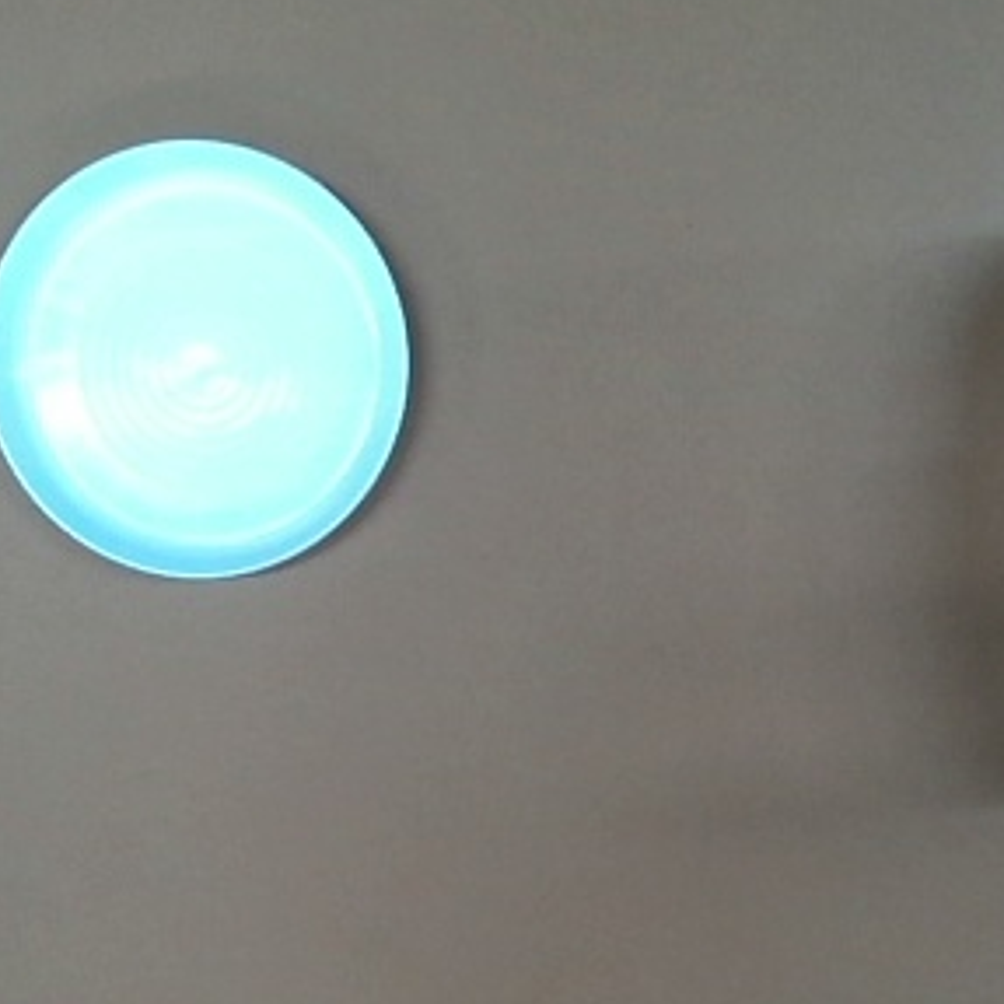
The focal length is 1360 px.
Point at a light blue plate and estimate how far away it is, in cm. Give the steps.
Location: (190, 341)
Edges: (194, 141), (194, 575)
Apparent size = 575 - 141 = 434 px
Physical size ≈ 18.5 cm
Distance = focal length · physical size / apparent size = 1360 · 18.5 / 434 = 58.0 cm
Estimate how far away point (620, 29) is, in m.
0.581
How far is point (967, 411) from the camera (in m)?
0.606
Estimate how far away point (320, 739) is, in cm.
63.0
